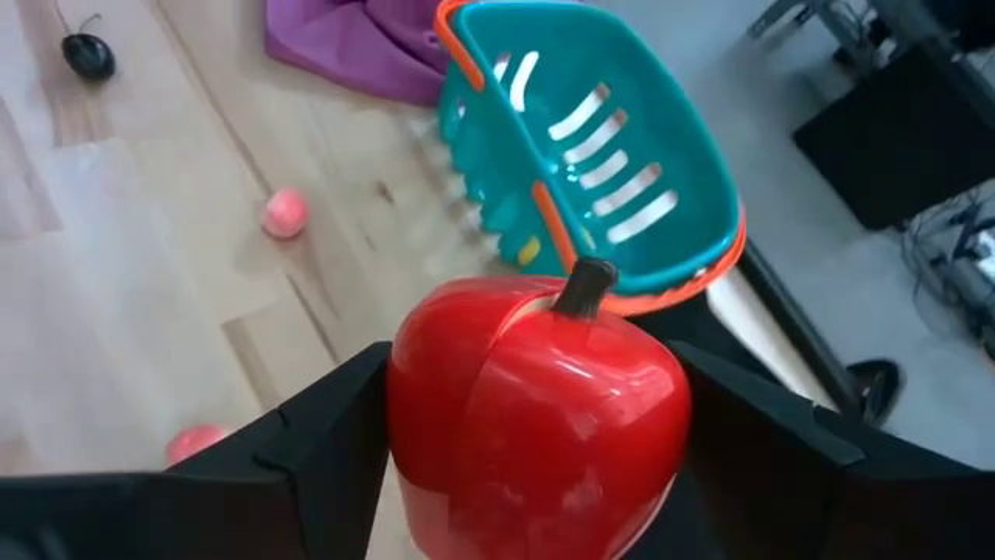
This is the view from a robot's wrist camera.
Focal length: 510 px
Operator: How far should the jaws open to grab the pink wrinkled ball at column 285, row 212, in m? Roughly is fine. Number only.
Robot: 0.03
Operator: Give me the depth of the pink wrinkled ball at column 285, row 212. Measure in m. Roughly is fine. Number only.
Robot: 0.29
